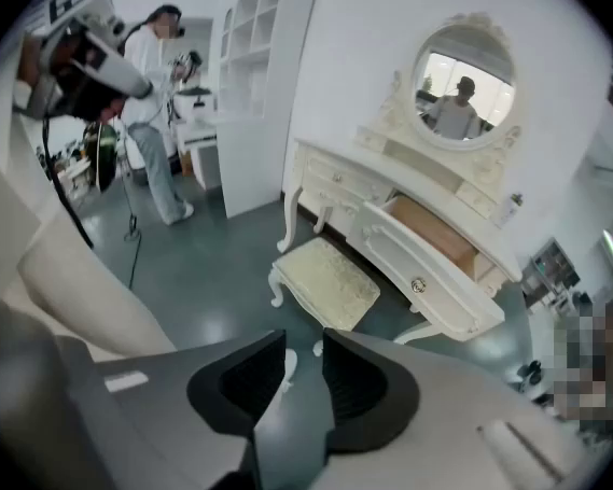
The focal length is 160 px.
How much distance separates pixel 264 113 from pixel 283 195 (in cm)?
75.0

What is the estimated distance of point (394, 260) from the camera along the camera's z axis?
13.00 inches

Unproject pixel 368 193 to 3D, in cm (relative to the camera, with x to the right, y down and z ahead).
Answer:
(22.0, -18.4, 54.3)

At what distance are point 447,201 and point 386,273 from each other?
0.340 metres

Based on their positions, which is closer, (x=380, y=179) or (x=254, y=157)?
(x=380, y=179)

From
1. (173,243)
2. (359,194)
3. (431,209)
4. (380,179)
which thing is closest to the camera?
(431,209)

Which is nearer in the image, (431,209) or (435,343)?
(431,209)

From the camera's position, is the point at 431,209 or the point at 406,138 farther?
the point at 406,138

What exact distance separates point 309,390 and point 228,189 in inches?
55.49

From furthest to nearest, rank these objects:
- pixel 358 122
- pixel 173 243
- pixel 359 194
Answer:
pixel 173 243
pixel 358 122
pixel 359 194

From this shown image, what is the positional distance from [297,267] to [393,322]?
778 mm

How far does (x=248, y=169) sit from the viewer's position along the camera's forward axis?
3.887 feet

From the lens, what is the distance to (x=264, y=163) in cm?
124.5

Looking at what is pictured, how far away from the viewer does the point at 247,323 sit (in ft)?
2.622

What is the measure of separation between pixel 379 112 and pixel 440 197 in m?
0.588

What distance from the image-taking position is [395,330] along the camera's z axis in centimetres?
85.8

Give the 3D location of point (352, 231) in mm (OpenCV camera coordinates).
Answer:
(116, -36, 398)

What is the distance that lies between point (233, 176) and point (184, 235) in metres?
0.608

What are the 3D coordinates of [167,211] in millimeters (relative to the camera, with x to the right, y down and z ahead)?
(-1144, -285, 1103)

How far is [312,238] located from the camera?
4.296 ft

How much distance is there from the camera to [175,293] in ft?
2.711

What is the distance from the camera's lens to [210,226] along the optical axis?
123.4 centimetres

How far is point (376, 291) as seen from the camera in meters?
0.553
